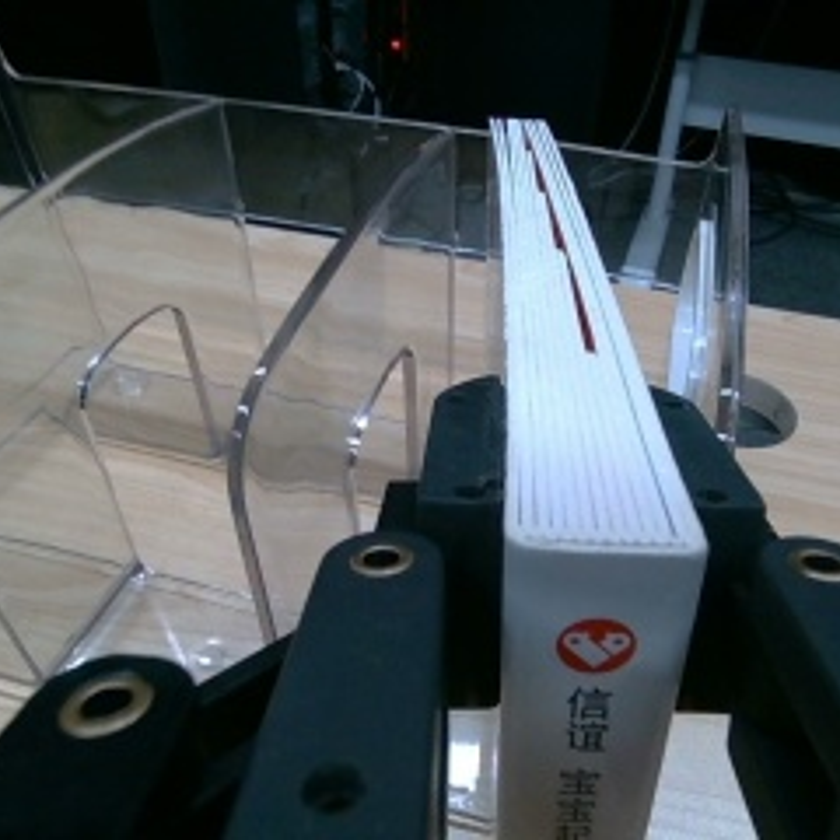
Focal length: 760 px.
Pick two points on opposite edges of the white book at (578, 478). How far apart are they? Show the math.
True size ≈ 1.7 cm
Endpoints: (509, 479), (680, 478)
Apparent size = √((680 - 509)² + (479 - 478)²) = 171 px
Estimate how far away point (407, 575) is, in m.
0.070
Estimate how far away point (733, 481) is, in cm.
8.1
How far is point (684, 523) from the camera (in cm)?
6.9
